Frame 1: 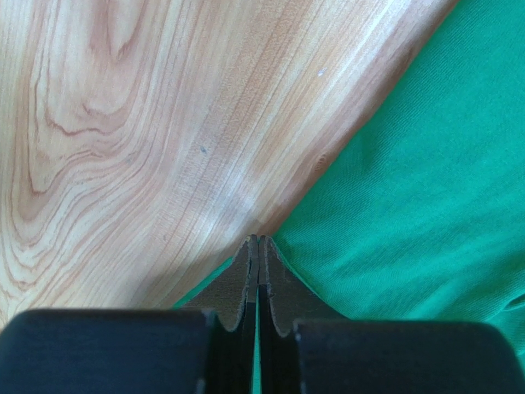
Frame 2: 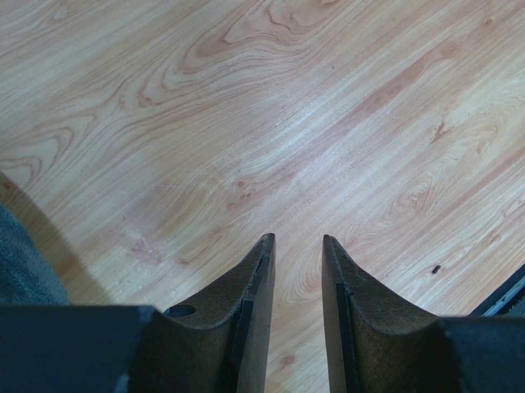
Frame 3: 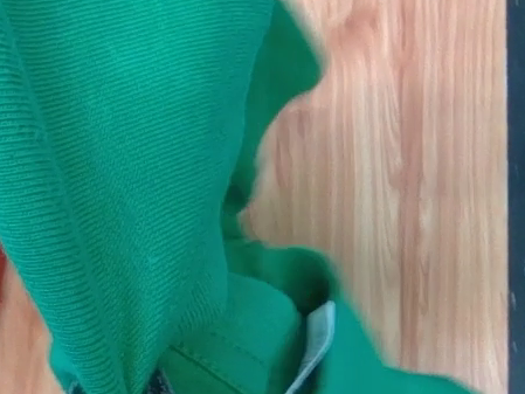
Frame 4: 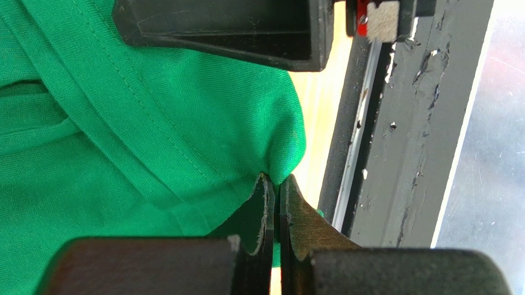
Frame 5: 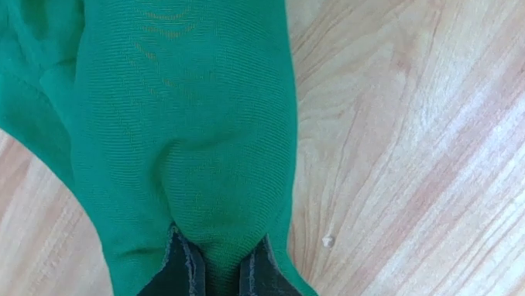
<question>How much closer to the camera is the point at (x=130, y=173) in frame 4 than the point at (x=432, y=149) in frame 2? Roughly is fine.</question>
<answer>19cm</answer>
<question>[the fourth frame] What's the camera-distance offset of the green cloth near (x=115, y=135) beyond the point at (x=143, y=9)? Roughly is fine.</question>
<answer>3cm</answer>
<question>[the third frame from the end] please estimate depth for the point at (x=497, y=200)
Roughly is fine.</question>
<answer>57cm</answer>
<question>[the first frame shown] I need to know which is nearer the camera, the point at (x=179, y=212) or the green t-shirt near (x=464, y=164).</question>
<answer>the green t-shirt near (x=464, y=164)</answer>
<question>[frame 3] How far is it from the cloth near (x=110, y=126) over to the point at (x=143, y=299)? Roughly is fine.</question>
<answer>3cm</answer>
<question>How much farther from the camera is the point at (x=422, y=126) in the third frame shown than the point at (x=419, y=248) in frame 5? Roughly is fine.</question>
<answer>42cm</answer>
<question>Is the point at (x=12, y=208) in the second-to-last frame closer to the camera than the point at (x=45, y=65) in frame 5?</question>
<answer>yep</answer>
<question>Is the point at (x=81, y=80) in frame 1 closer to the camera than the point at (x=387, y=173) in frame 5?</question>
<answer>yep</answer>
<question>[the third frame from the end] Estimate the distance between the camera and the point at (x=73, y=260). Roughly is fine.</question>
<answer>10cm</answer>
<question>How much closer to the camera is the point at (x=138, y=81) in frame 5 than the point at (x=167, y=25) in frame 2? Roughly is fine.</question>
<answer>13cm</answer>
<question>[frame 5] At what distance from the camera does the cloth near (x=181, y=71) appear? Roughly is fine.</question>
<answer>13cm</answer>
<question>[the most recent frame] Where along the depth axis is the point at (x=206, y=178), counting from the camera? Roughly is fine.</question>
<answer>12cm</answer>
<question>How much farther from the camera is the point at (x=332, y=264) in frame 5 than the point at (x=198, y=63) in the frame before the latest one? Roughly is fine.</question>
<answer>6cm</answer>
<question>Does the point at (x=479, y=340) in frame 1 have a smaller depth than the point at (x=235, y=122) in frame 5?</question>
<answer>yep</answer>
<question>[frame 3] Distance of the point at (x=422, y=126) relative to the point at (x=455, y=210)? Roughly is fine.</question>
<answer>7cm</answer>
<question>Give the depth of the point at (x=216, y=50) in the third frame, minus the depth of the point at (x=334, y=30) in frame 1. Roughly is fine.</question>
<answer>3cm</answer>
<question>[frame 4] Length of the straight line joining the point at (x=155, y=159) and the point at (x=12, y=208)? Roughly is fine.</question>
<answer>5cm</answer>
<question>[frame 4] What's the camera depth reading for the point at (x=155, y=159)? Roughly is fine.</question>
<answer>13cm</answer>
